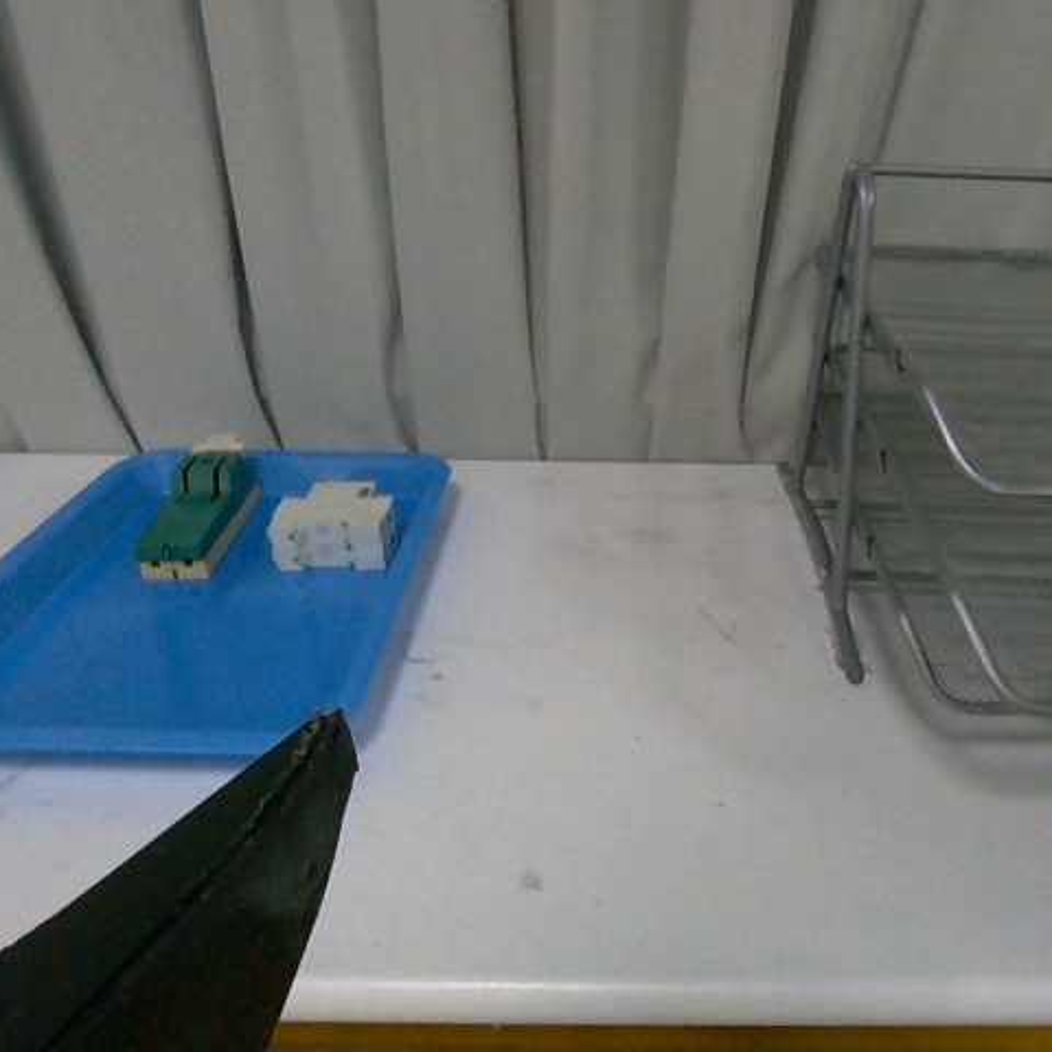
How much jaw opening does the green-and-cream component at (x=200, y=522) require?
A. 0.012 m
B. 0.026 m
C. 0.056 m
C.
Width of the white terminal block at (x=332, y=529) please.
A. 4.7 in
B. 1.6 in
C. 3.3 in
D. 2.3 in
C.
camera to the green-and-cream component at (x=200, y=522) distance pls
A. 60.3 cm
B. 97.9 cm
A.
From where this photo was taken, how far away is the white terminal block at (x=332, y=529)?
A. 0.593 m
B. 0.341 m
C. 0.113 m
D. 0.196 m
A.
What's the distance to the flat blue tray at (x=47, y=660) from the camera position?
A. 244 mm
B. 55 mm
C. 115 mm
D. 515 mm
D.
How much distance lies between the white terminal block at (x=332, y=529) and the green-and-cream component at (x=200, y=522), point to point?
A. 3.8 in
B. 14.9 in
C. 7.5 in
A.
